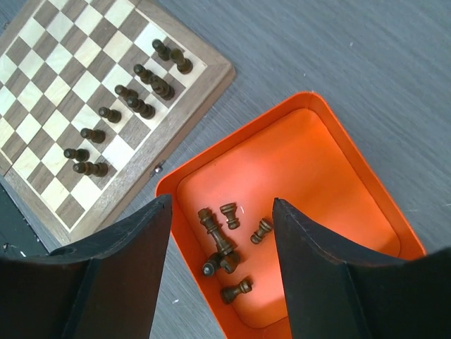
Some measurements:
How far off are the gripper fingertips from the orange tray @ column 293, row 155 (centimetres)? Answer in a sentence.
The gap from the gripper tips to the orange tray @ column 293, row 155 is around 16.8 cm.
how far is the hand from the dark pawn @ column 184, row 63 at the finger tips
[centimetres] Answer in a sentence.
The Euclidean distance from the gripper fingertips to the dark pawn @ column 184, row 63 is 19.5 cm.
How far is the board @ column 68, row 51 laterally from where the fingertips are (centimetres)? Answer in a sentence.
The arm's lateral step to align the jaws with the board @ column 68, row 51 is 19.6 cm to the left.
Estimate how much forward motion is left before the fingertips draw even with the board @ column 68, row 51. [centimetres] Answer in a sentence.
To be level with the board @ column 68, row 51, the gripper must still advance 24.8 cm.
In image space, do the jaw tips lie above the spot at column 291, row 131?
No.
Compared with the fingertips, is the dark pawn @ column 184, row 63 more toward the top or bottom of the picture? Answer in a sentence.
The dark pawn @ column 184, row 63 is nearer the top of the picture than the fingertips.
